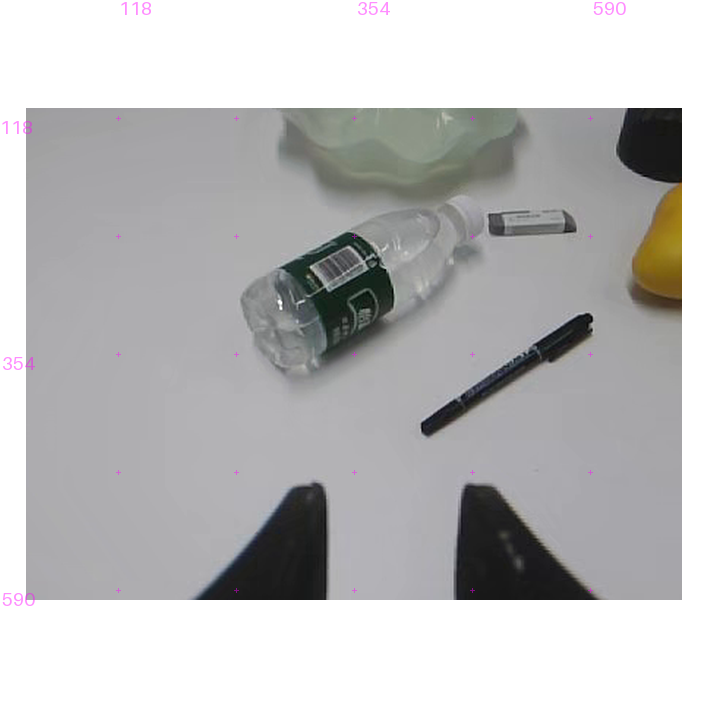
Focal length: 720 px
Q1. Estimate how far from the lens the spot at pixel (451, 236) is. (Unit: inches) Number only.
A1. 19

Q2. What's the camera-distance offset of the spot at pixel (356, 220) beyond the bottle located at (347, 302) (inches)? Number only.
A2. 5

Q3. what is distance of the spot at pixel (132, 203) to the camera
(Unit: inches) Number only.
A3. 22

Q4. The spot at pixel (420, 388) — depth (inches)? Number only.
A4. 17

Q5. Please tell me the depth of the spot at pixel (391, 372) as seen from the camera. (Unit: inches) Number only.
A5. 17

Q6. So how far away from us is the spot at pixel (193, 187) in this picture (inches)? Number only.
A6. 23

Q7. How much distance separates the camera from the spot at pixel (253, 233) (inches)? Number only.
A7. 21

